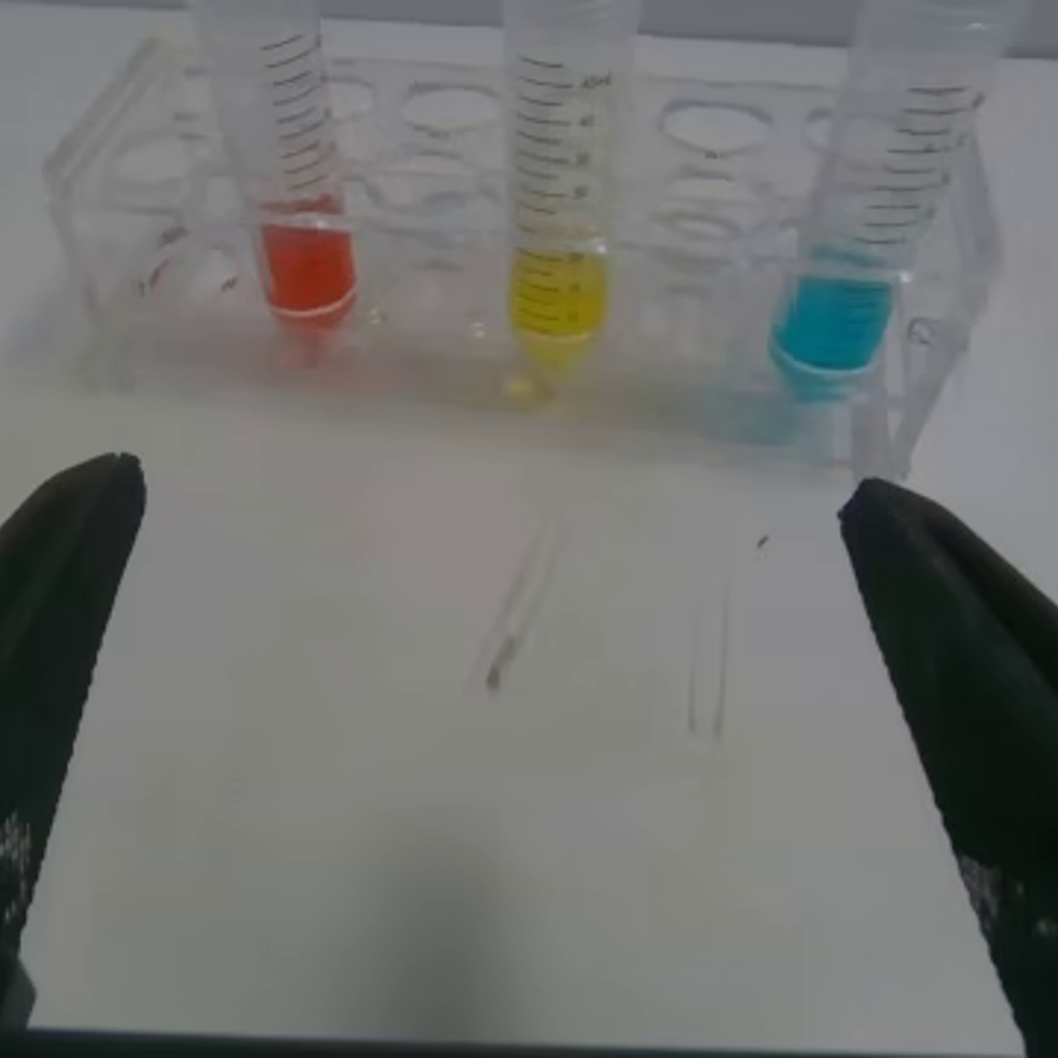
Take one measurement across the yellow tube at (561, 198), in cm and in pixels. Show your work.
Physical size ≈ 2.5 cm
Edges: (512, 198), (615, 198)
Size in pixels = 615 - 512 = 103 px
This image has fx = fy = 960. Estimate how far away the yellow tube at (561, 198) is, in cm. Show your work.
Distance from the camera = focal length × physical size / size in pixels = 960 × 2.5 / 103 = 23.3 cm
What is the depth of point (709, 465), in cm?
27.4
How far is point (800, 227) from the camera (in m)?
0.24
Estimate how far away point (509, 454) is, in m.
0.28
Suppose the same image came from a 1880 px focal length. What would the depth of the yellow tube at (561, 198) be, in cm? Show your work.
Distance from the camera = focal length × physical size / size in pixels = 1880 × 2.5 / 103 = 45.6 cm
